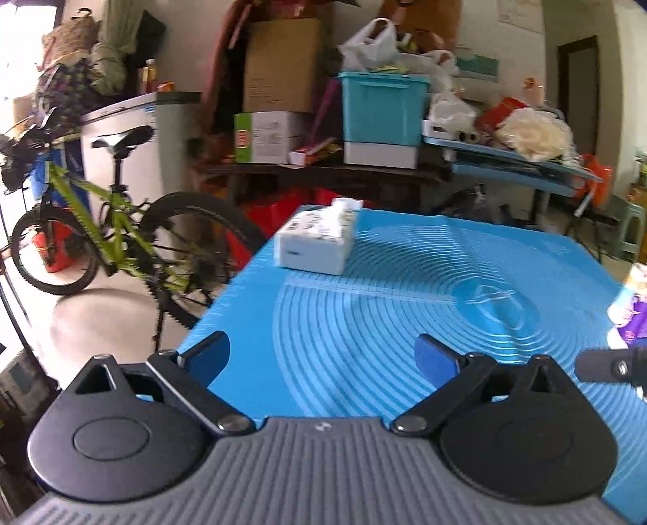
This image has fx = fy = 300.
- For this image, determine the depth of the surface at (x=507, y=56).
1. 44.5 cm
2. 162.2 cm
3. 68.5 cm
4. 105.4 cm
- 4.
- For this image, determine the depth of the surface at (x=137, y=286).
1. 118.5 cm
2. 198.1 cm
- 1.
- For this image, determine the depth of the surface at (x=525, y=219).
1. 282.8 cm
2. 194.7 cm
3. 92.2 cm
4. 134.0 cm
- 4.
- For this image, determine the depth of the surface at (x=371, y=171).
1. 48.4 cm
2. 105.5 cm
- 2.
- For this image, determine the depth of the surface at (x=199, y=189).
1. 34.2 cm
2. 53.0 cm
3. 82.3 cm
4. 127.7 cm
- 4.
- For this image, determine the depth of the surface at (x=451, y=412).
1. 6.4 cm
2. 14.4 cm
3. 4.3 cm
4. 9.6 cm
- 1.
